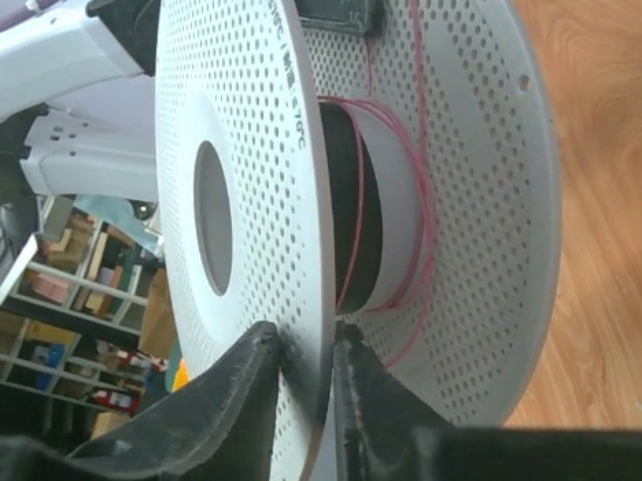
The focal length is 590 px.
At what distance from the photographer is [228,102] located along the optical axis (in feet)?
0.559

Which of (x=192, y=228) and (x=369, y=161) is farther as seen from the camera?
(x=192, y=228)

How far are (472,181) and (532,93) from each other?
32 mm

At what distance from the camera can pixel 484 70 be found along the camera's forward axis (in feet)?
0.527

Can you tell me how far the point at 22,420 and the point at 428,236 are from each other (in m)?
5.033

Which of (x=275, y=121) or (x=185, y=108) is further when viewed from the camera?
(x=185, y=108)

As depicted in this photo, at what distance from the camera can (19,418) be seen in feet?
14.562

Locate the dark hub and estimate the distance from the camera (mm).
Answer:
(375, 213), 188 mm

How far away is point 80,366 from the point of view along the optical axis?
4403 mm

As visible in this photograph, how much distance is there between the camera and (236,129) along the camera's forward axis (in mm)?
166

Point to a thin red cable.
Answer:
(428, 213)

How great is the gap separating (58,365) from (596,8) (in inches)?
182.37

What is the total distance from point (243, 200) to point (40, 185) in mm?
427

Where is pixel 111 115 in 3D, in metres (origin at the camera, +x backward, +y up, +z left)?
(-0.816, 0.171, 0.287)

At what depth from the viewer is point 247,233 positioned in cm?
16.5

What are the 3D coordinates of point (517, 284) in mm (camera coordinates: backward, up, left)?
(-152, -11, -51)

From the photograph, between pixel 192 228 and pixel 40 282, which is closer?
pixel 192 228

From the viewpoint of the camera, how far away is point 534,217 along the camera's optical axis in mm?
145

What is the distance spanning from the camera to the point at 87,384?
4.434 metres
